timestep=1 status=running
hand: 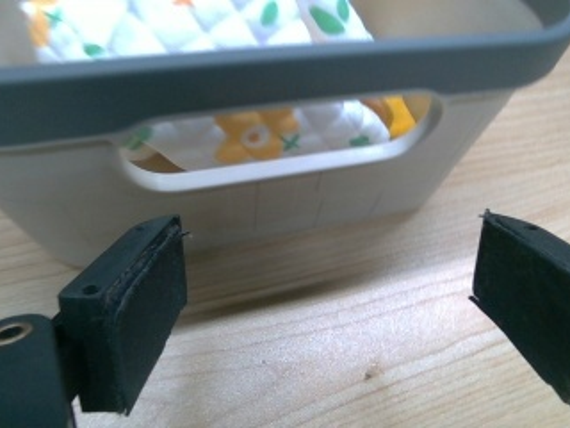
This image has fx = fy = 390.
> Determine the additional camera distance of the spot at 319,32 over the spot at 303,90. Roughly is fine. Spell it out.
Two inches.
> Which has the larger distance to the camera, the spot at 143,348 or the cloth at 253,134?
The cloth at 253,134.
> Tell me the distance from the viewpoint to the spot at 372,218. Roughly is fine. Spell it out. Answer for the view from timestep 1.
Seven inches.
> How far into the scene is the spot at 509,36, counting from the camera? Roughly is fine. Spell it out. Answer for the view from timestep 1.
Four inches.
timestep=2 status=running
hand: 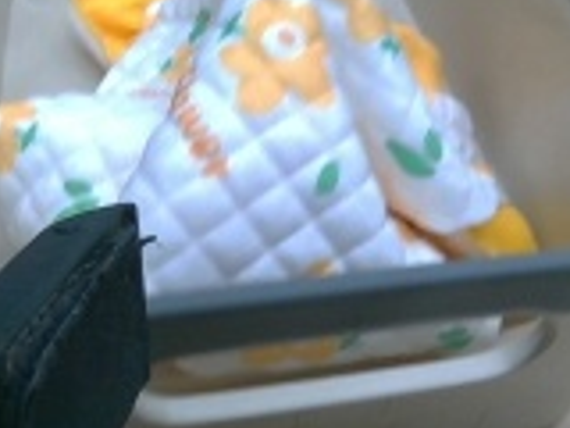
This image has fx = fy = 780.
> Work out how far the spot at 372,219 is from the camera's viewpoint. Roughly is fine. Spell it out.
Seven inches.
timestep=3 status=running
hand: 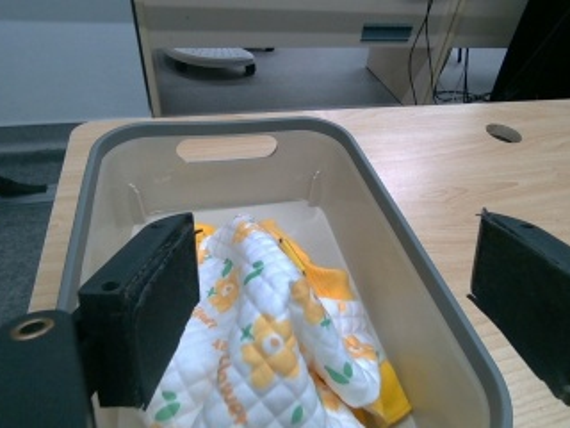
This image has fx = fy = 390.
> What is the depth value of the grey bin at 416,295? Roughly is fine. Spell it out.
Nine inches.
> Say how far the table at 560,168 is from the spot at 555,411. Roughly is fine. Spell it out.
Thirteen inches.
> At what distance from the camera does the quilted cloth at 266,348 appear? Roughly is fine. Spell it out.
Seven inches.
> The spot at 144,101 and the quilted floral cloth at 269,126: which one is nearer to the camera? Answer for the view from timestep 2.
The quilted floral cloth at 269,126.
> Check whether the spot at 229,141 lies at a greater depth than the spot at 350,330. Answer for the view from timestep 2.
Yes.
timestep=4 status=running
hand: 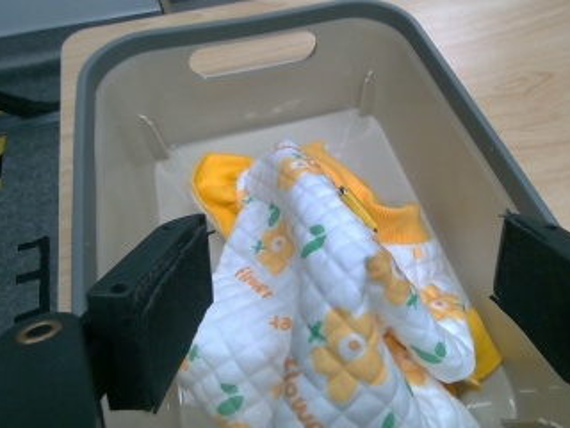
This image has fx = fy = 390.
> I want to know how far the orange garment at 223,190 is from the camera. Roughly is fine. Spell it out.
Ten inches.
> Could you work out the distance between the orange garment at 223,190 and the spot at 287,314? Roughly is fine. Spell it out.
Four inches.
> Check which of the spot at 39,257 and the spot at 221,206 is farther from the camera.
The spot at 39,257.
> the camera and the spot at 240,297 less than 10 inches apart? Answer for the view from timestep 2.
Yes.
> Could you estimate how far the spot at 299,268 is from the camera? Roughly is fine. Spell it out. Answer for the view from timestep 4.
Six inches.
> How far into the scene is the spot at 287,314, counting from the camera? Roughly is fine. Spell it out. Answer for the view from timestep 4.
Seven inches.
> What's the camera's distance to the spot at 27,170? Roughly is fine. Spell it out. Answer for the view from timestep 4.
Forty-two inches.
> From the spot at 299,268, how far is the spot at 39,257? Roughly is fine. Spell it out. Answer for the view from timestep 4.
Thirty-eight inches.
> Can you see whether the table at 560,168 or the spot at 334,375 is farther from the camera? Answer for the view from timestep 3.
The table at 560,168.
